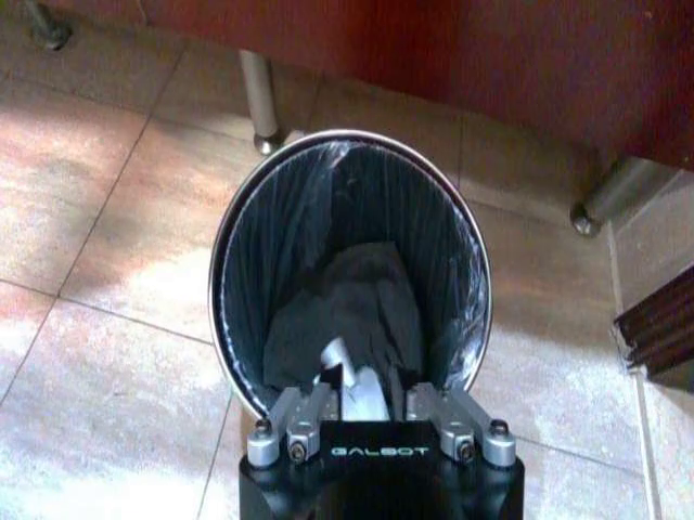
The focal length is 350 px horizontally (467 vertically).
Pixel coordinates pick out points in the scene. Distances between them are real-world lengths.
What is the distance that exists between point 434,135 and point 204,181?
1.508ft

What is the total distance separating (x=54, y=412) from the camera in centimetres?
51.1

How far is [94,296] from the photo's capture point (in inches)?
22.60

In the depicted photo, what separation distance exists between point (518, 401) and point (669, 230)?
30.0cm

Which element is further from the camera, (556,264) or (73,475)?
(556,264)

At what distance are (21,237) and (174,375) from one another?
343 mm

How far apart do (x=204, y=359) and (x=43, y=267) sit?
307 mm

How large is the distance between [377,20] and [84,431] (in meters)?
0.58

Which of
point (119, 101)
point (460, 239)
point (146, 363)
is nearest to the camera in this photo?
point (460, 239)

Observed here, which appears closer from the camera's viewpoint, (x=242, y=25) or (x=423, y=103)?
(x=242, y=25)

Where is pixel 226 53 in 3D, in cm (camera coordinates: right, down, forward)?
(-27.1, -35.5, 77.5)

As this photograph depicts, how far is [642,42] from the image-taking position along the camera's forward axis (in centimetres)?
38.3

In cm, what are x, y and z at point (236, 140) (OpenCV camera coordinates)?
(-22.3, -19.1, 70.2)

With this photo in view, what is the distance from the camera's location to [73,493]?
47.6 centimetres

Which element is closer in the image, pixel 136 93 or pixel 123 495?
pixel 123 495

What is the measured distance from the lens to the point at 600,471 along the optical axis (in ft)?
1.70

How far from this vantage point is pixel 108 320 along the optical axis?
56.2 cm

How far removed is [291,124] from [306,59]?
0.786 ft

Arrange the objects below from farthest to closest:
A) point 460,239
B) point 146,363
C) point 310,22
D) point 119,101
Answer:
point 119,101
point 146,363
point 310,22
point 460,239

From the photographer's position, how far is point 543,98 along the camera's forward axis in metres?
0.45

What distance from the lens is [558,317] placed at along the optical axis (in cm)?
60.3

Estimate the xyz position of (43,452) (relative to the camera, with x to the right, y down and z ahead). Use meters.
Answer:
(-0.425, 0.192, 0.492)

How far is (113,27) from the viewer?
31.29 inches
